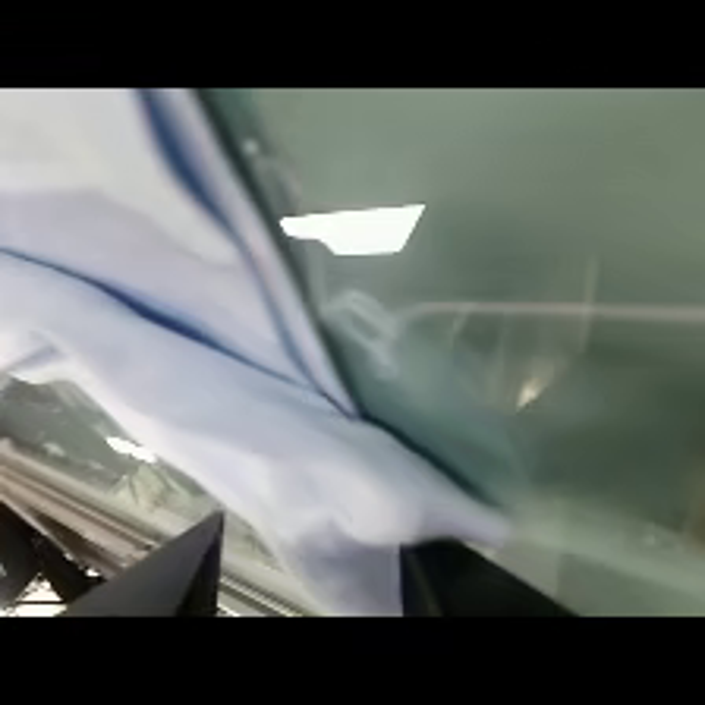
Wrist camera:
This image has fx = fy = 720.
What's the as-the-crow-flies distance from the spot at (439, 360) to the spot at (697, 350)?
(A) 1.8 in (B) 7.9 in (C) 3.8 in
=> A
What's the as-the-crow-flies distance from the spot at (470, 174) to the spot at (542, 111)?
=> 0.6 in
What's the as-the-crow-flies distance from the spot at (687, 316) to the spot at (464, 243)?
(A) 2.4 in (B) 4.4 in (C) 1.3 in
=> C
